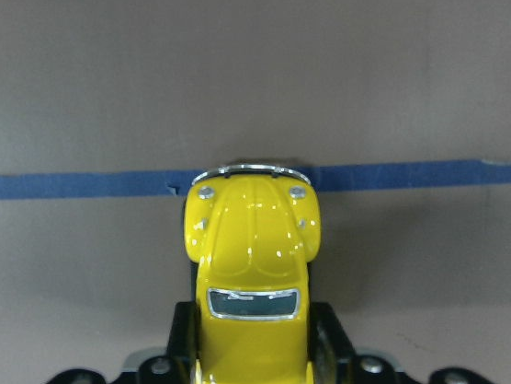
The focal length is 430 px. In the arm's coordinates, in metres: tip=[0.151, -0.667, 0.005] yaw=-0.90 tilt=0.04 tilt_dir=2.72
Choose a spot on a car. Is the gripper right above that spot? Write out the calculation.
Car: at (252, 247)
Going straight down, the gripper lands at: (252, 327)
Error right in the image ≈ -0.001 m
Error up in the image ≈ 0.036 m
Image right, in the arm's axes = (cos(yaw), sin(yaw)) = (cos(-0.90), sin(-0.90)) = (0.622, -0.783)
Image up, in the arm's axes = (-sin(yaw), cos(yaw)) = (0.783, 0.622)
Move = error right · image right + error up · image up = -0.001 · (0.622, -0.783) + 0.036 · (0.783, 0.622) = (0.028, 0.023) m
Target = tip + move = (0.151, -0.667) + (0.028, 0.023) = (0.179, -0.644) m
Distance to move = √(0.028² + 0.023²) = 0.036 m
Lined up (within 0.02 m)? 0.036 ≥ 0.02, so no
